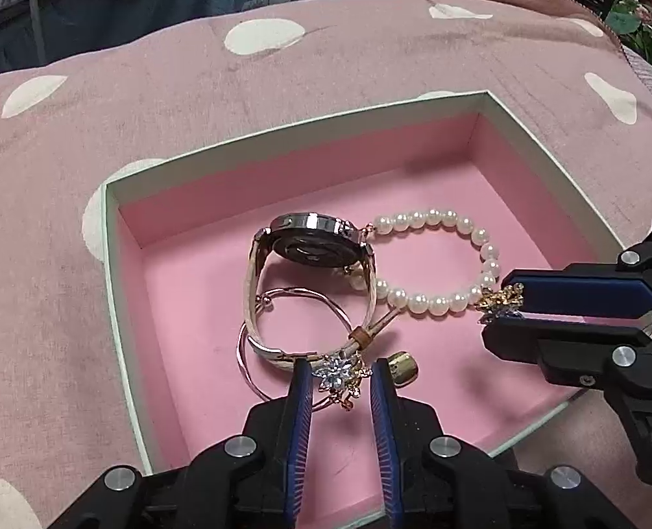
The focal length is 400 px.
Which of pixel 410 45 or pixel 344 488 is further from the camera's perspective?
pixel 410 45

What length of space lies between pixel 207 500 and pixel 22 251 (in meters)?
0.185

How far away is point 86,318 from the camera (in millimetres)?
159

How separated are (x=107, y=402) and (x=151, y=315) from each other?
1.74 inches

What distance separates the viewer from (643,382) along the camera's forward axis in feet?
0.244

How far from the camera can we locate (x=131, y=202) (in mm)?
160

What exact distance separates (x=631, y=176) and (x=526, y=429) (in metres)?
0.243

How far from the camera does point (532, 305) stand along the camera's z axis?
12.9 centimetres

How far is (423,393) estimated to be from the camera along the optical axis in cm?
15.7

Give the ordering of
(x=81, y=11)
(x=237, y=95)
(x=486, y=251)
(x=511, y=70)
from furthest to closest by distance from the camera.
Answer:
(x=81, y=11) > (x=511, y=70) > (x=237, y=95) > (x=486, y=251)

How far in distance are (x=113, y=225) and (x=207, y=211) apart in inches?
2.00

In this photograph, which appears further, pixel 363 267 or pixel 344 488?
pixel 363 267

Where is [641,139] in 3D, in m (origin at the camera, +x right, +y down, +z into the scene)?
(0.278, -0.112, 0.258)

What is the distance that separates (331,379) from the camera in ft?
0.400

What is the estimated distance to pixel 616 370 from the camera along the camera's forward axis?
0.083 meters

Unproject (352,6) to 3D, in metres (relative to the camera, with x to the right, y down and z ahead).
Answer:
(0.025, -0.260, 0.341)

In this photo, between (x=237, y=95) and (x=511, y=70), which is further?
(x=511, y=70)

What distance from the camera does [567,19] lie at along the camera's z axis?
0.364m

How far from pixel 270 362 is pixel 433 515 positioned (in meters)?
0.106

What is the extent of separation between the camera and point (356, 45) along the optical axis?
0.289m

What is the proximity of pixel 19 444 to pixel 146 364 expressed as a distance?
0.078 metres

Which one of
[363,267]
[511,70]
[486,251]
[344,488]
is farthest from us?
[511,70]

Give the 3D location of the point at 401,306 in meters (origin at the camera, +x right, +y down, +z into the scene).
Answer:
(0.033, 0.019, 0.174)
